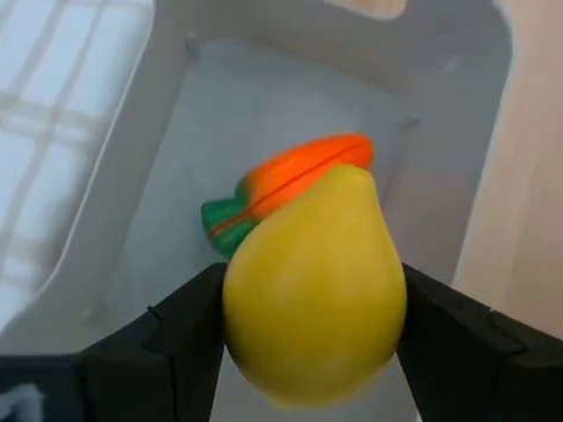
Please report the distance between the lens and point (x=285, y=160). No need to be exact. Around 17 cm.
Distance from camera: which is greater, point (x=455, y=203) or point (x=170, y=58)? Point (x=170, y=58), I'd say.
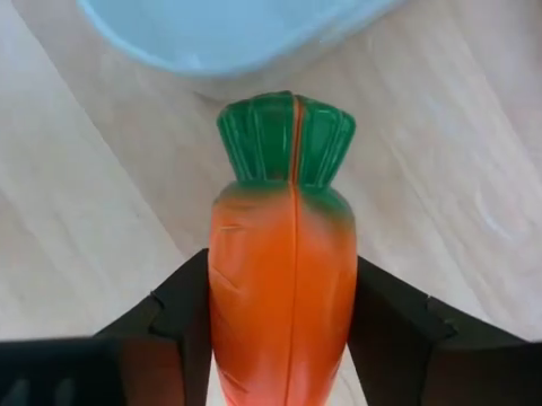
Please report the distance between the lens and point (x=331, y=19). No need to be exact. Around 14 cm.
